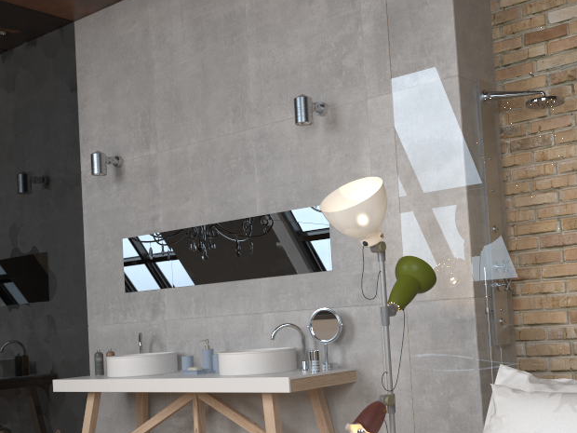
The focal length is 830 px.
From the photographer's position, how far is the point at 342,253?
461cm

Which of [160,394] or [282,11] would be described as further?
[160,394]

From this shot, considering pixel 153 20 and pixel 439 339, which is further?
pixel 153 20

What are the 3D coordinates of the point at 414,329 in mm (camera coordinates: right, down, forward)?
(547, 488, 3532)

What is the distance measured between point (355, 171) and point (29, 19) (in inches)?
114

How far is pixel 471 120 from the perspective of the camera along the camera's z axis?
3415 millimetres

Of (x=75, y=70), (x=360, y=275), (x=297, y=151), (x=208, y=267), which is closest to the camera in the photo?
(x=360, y=275)

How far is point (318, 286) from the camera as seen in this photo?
4.71 meters

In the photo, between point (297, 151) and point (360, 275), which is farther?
point (297, 151)

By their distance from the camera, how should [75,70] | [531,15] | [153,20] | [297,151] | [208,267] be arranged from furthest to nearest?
[75,70] > [153,20] > [208,267] > [297,151] > [531,15]

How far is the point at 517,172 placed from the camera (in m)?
3.26

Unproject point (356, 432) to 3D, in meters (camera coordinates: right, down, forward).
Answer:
(0.26, 0.83, 3.10)

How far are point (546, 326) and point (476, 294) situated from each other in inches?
13.1

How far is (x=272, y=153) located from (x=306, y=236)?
0.58m

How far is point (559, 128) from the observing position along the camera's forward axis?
10.4 ft

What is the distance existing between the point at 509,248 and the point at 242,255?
219 cm

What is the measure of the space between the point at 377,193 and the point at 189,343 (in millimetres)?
2696

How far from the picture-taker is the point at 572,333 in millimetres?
3061

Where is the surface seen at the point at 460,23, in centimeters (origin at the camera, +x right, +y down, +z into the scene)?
(72, -81, 348)

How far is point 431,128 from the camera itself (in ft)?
11.6

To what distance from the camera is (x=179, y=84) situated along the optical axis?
5592 mm

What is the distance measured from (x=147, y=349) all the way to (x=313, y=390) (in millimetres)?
1541

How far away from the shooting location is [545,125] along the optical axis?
3195mm
